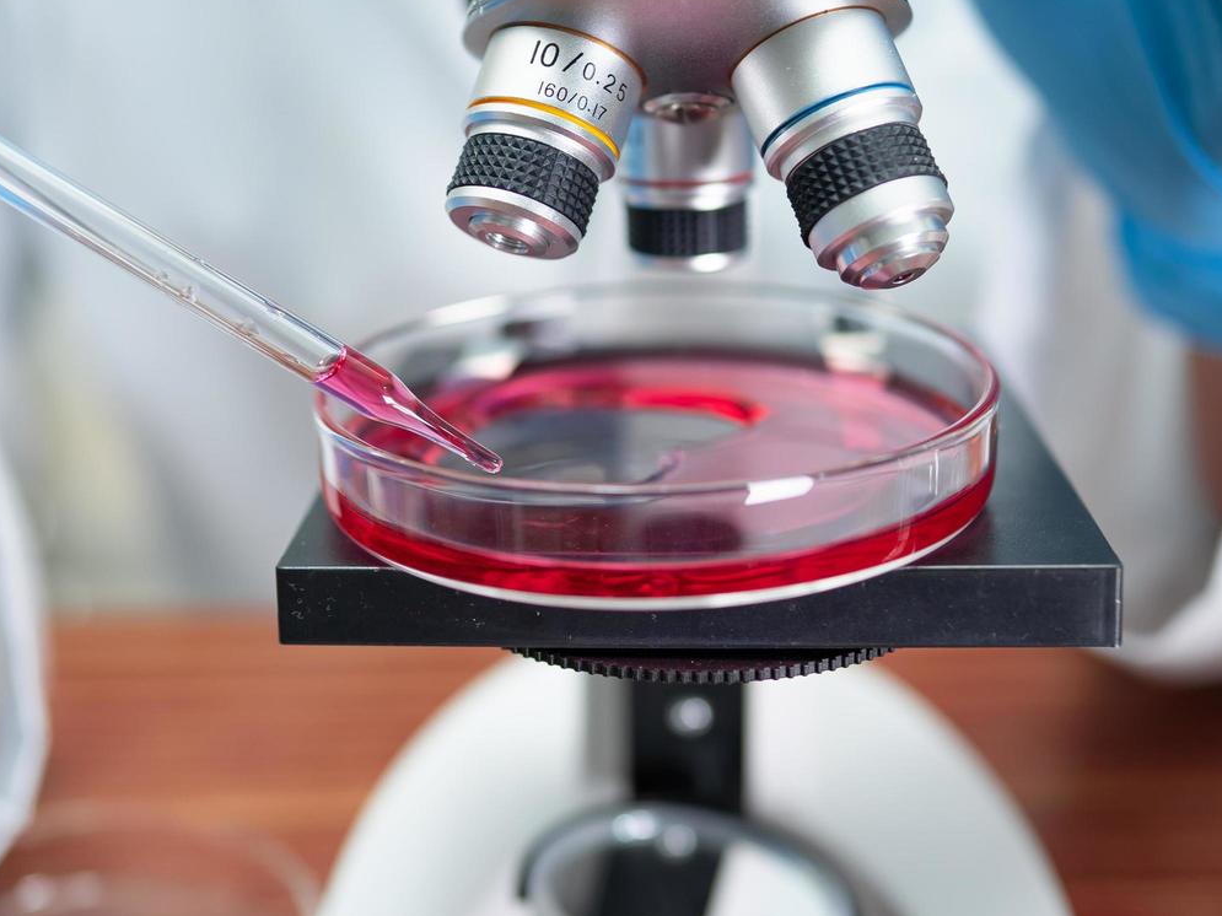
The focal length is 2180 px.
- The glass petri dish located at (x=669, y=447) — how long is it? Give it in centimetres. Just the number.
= 10
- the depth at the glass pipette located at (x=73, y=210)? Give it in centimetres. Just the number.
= 29
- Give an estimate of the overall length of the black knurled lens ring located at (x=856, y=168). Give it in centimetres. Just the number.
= 2
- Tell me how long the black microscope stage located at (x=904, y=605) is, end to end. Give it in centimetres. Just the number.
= 11
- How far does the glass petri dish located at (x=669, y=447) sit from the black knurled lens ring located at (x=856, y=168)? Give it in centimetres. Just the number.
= 7
